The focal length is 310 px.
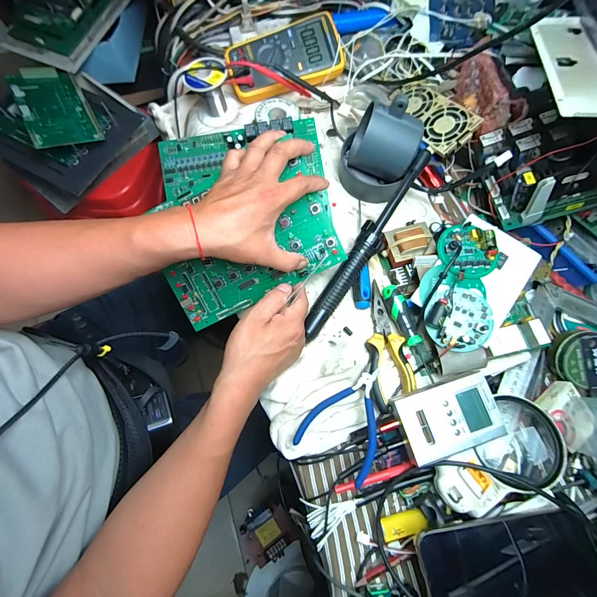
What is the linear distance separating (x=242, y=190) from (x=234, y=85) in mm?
282

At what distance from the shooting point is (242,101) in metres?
0.494

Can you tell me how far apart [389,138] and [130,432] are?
469 mm

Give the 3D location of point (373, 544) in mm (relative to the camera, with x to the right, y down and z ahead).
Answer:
(80, 261, 325)

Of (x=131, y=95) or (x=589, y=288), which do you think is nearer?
(x=589, y=288)

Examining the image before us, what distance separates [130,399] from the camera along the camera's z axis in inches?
14.02

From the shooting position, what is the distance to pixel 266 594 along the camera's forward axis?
0.811 metres

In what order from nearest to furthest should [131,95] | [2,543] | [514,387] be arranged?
[2,543] → [514,387] → [131,95]

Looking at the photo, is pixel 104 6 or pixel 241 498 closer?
pixel 104 6

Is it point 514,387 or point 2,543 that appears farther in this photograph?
point 514,387

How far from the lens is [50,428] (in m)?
0.282

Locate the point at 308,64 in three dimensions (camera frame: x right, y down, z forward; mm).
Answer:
(15, -366, 477)

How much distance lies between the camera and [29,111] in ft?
1.914

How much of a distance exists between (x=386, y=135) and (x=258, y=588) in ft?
3.646

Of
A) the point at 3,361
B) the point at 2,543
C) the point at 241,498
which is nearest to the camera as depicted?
the point at 2,543

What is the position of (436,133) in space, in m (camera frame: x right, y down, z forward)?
(0.194, -0.232, 0.428)

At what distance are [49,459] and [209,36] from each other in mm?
676

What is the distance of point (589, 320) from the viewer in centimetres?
37.4

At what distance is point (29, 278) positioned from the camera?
26.8cm

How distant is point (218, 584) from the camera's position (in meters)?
0.856

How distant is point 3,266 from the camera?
26.2 centimetres

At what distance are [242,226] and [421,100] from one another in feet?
1.172

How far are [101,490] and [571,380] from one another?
0.541m
